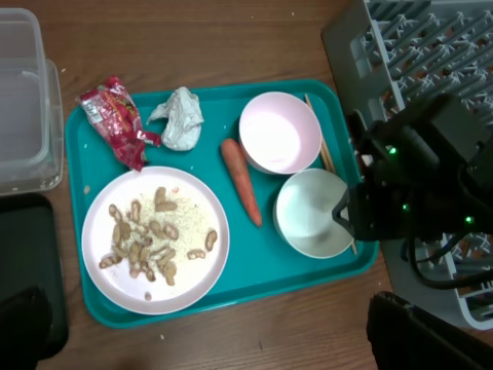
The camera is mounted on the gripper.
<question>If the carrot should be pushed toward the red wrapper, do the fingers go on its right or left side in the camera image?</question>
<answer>right</answer>
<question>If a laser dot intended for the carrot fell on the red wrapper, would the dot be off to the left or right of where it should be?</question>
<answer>left</answer>
